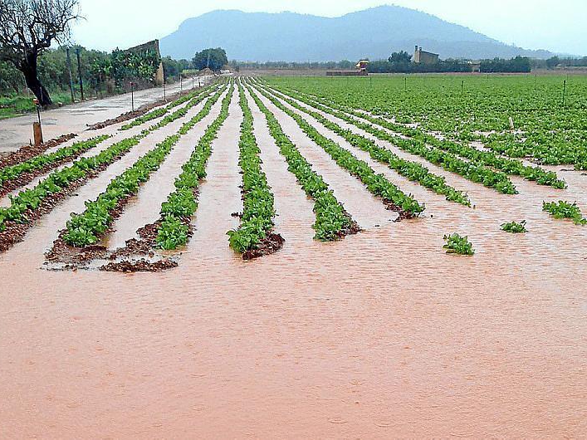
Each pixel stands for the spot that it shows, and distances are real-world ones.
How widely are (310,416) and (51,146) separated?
17587mm

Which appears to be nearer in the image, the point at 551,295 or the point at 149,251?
the point at 551,295

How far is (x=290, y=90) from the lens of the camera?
54760 mm

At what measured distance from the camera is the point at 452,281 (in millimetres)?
7221

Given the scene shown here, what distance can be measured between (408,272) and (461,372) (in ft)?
8.23

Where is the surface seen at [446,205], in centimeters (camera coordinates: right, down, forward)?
(286, -27, 1093)

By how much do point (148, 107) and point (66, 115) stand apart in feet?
18.5

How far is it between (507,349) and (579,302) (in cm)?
159

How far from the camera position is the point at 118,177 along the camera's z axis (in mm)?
13071

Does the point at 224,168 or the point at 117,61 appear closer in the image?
the point at 224,168

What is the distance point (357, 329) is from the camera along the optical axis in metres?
6.02

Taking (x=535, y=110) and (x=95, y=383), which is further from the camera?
(x=535, y=110)

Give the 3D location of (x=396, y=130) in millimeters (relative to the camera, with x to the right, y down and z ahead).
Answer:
(3931, -3407, 22345)

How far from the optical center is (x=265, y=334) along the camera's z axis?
6.00m

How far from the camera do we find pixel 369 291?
699 cm

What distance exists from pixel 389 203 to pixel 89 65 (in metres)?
58.6

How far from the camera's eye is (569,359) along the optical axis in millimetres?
5295

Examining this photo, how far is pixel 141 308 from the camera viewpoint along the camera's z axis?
666cm

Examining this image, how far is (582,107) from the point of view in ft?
98.2

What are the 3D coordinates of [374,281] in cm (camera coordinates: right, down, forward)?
(102, 76, 732)

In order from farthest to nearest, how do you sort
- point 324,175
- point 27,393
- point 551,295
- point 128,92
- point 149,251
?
point 128,92 → point 324,175 → point 149,251 → point 551,295 → point 27,393

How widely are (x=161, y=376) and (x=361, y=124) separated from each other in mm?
20001

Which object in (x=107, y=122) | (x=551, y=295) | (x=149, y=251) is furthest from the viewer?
(x=107, y=122)
